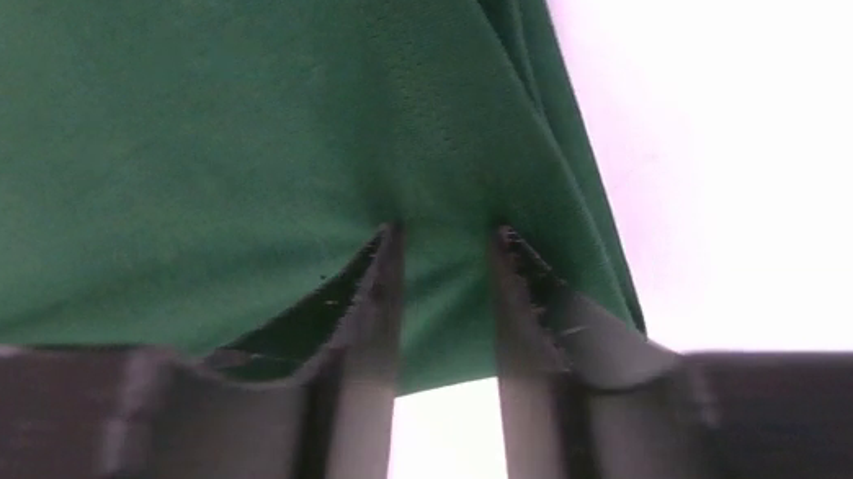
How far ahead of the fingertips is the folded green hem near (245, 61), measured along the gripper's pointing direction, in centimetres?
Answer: That'd be 2cm.
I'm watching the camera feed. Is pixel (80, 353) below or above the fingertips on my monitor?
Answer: In the shot, pixel (80, 353) is below the fingertips.
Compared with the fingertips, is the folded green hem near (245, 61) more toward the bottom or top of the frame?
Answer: The folded green hem near (245, 61) is closer to the top edge than the fingertips.
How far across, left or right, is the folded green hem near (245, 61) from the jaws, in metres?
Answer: About 0.04m to the left, I think.
